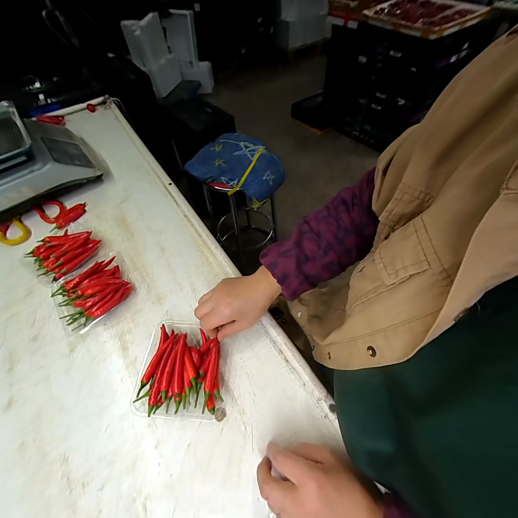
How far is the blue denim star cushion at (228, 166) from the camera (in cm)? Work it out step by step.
Edges: (203, 147), (280, 186)
True span ≈ 35.4 cm
Span in the image = √((280 − 203)² + (186 − 147)²) = 86 px
Focal length ≈ 240 px
Depth = focal length × true span / span in the image = 240 × 35.4 / 86 = 98.8 cm
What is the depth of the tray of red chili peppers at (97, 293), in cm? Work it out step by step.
Edges: (60, 318), (123, 278)
True span ≈ 13.5 cm
Span in the image = √((123 − 60)² + (318 − 278)²) = 75 px
Depth = focal length × true span / span in the image = 240 × 13.5 / 75 = 43.2 cm
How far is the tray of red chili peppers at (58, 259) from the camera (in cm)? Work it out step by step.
Edges: (36, 271), (91, 232)
True span ≈ 13.8 cm
Span in the image = √((91 − 36)² + (271 − 232)²) = 67 px
Depth = focal length × true span / span in the image = 240 × 13.8 / 67 = 49.4 cm
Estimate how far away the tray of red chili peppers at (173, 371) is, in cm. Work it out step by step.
Edges: (169, 322), (169, 416)
True span ≈ 13.6 cm
Span in the image = 416 − 322 = 94 px
Depth = focal length × true span / span in the image = 240 × 13.6 / 94 = 34.7 cm
